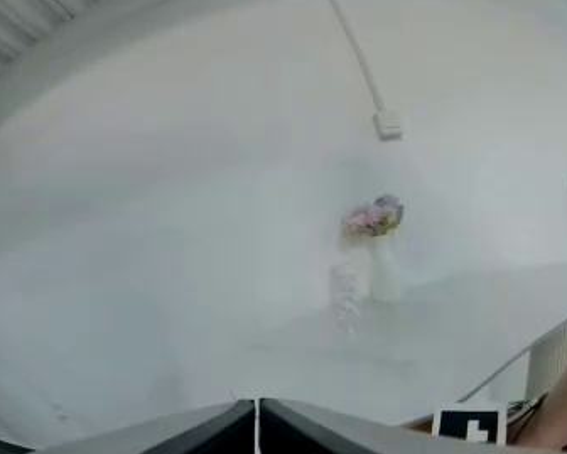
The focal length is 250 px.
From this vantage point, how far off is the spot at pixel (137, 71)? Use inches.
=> Looking through the camera, the spot at pixel (137, 71) is about 37.7in away.
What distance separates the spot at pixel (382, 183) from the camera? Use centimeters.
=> Seen from the camera, the spot at pixel (382, 183) lies at a depth of 88.0cm.
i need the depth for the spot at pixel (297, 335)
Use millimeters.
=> The spot at pixel (297, 335) is at a depth of 818mm.
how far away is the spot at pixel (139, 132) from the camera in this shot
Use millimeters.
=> The spot at pixel (139, 132) lies at roughly 922mm from the camera.
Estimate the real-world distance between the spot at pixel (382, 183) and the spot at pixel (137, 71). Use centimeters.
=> As the crow flies, the spot at pixel (382, 183) to the spot at pixel (137, 71) is 110.2cm.
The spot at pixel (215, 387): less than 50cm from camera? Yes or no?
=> no
